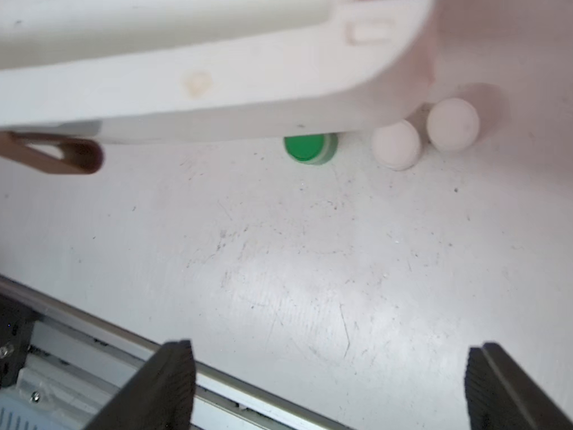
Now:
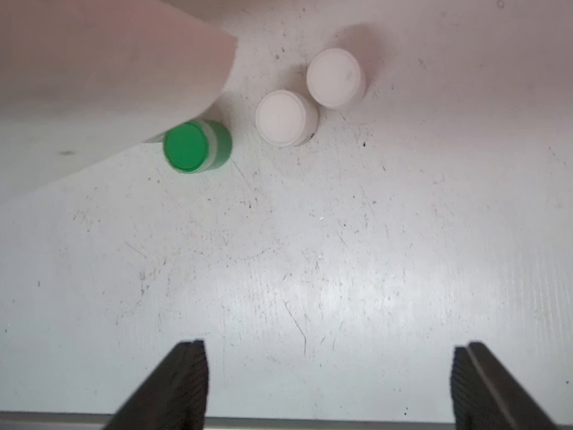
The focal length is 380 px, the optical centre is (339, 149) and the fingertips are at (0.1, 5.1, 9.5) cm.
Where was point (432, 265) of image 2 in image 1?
[487, 322]
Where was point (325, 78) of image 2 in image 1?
[445, 122]
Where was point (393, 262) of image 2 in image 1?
[452, 306]
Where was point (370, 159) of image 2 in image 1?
[458, 205]
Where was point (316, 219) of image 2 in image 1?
[391, 241]
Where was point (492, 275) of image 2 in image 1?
[542, 353]
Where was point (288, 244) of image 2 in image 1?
[359, 253]
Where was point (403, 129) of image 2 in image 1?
[497, 189]
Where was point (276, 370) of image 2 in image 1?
[314, 361]
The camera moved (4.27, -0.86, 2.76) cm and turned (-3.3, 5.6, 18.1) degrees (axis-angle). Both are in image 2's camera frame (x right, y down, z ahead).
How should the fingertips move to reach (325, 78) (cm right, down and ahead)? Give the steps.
In image 1: (445, 122)
Lens distortion: small
Corrected for the turn = (445, 122) rotated by (3.3, -5.6, -18.1) degrees = (390, 75)
Disparity in x = 390 - 325 = 65 px
Pixels from centre = 390 - 339 = 51 px
Depth = (focal length * move right - pixels from centre * move ahead) / disparity = (380 * 4.27 - 51 * 2.76) / 65 = (1622.6 - 140.76) / 65 = 1481.84 / 65 = 22.8 cm
Right of the camera ~ -0.9 cm
Down from the camera ~ -4.0 cm
Offset = (right, down, depth) - fingertips = (-0.9, -4.0, 22.8) - (0.1, 5.1, 9.5) = (-1.0, -9.1, 13.3) cm
Would the fingertips close on that exact spot? no
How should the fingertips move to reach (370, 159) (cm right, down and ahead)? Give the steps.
In image 1: (458, 205)
Lens distortion: small
Corrected for the turn = (458, 205) rotated by (3.3, -5.6, -18.1) degrees = (426, 149)
Disparity in x = 426 - 370 = 56 px
Pixels from centre = 426 - 339 = 87 px
Depth = (focal length * move right - pixels from centre * move ahead) / disparity = (380 * 4.27 - 87 * 2.76) / 56 = (1622.6 - 240.12) / 56 = 1382.48 / 56 = 24.7 cm
Right of the camera = (x - centre x) * depth / focal length = (370 - 339) * 24.7 / 380 = 2.0 cm
Down from the camera = (y - centre y) * depth / focal length = (159 - 149) * 24.7 / 380 = 0.7 cm
Offset = (right, down, depth) - fingertips = (2.0, 0.7, 24.7) - (0.1, 5.1, 9.5) = (1.9, -4.4, 15.2) cm
Would the fingertips close on that exact spot? no
